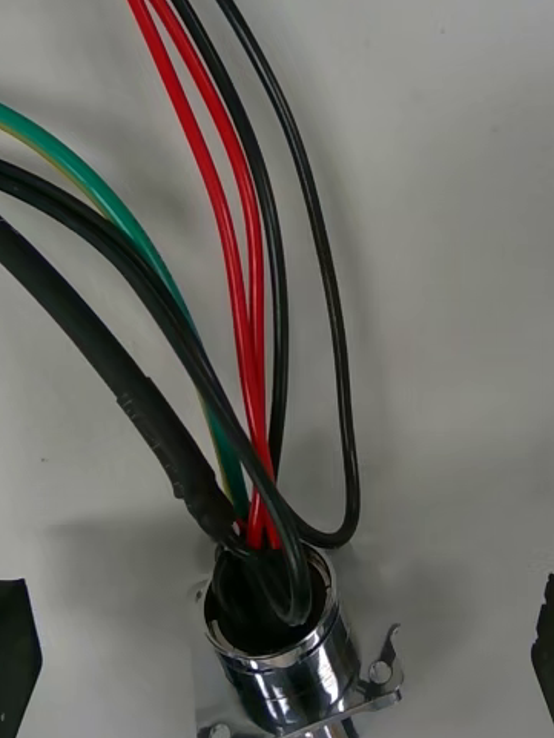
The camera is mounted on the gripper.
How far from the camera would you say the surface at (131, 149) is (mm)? 98 millimetres
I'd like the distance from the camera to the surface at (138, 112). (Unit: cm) 9.7 centimetres
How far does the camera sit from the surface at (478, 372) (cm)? 10.6 centimetres
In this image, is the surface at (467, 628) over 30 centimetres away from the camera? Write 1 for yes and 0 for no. 0
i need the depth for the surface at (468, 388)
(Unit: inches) 4.2 inches
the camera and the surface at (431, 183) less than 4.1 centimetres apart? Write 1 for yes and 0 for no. 0
